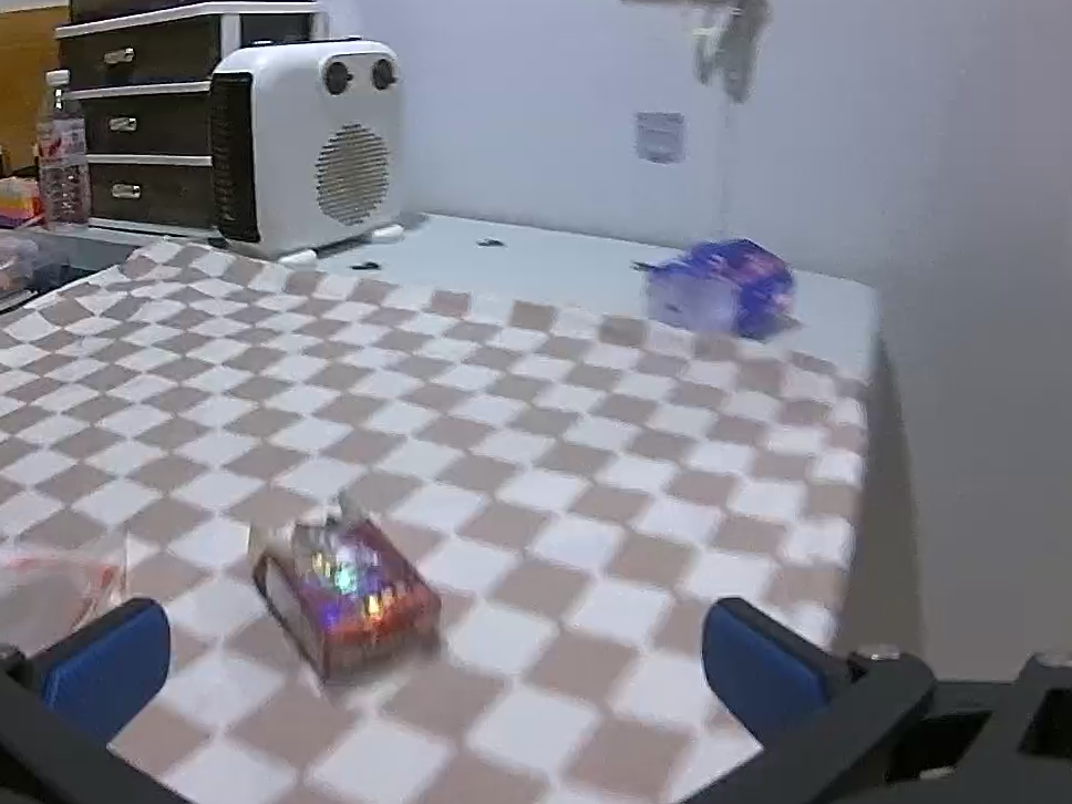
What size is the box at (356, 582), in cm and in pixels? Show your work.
True size ≈ 6.3 cm
Edges: (273, 616), (408, 561)
Size in the image = sqrt((408 - 273)^2 + (616 - 561)^2) = 146 px
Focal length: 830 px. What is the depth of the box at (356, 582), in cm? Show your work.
Depth = focal length * true size / size in the image = 830 * 6.3 / 146 = 35.8 cm
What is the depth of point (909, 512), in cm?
86.4
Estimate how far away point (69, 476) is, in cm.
45.6
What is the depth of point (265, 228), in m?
0.802
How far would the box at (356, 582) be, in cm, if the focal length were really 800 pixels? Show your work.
Depth = focal length * true size / size in the image = 800 * 6.3 / 146 = 34.5 cm
